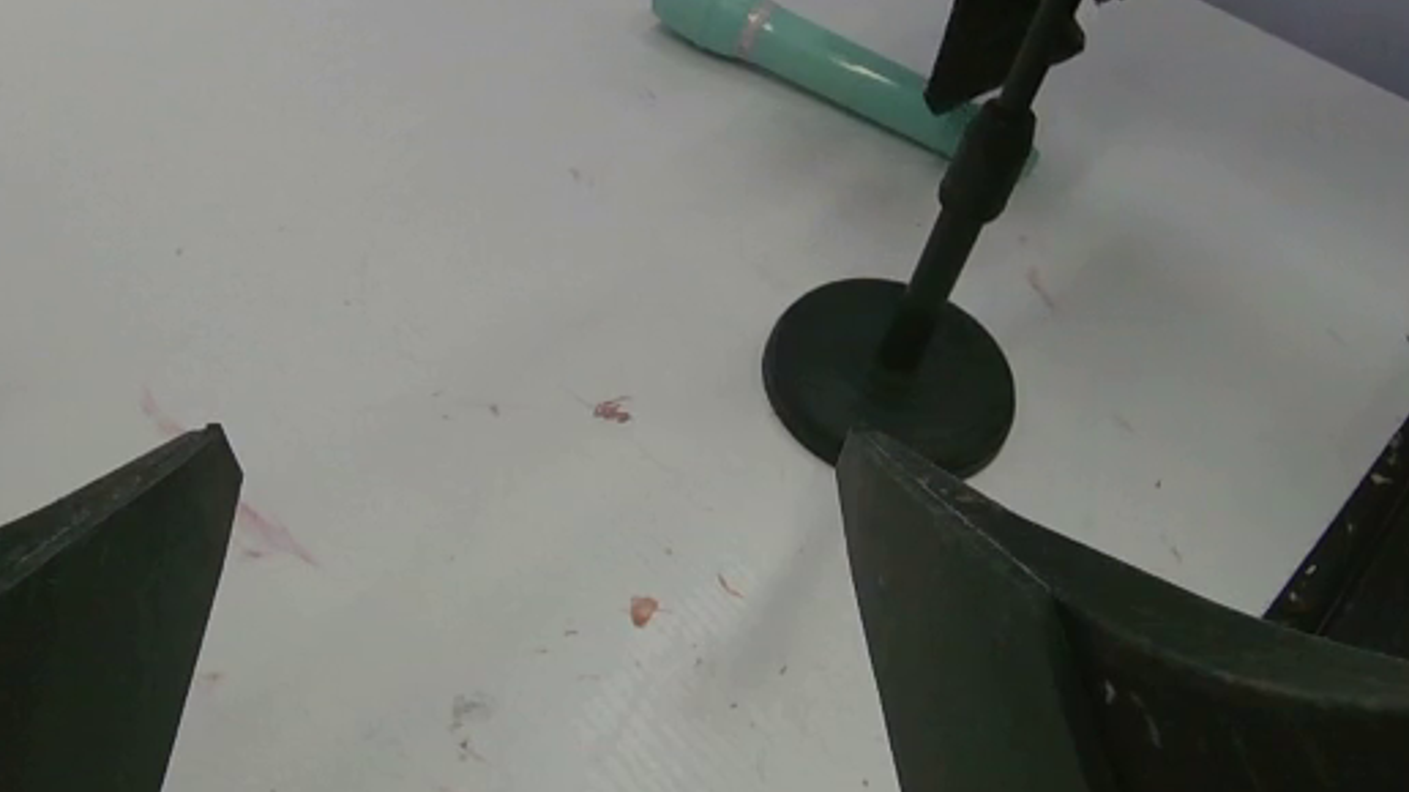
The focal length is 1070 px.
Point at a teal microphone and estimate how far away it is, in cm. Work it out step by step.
Pixel: (820, 66)
Edge pixels: (794, 88), (825, 27)
Size in pixels = sqrt((825 - 794)^2 + (88 - 27)^2) = 68 px
Actual size: about 3.7 cm
Distance from the camera = focal length * actual size / size in pixels = 1070 * 3.7 / 68 = 58.2 cm
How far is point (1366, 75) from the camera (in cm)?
70.8
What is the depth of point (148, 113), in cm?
56.7
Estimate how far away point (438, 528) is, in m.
0.413
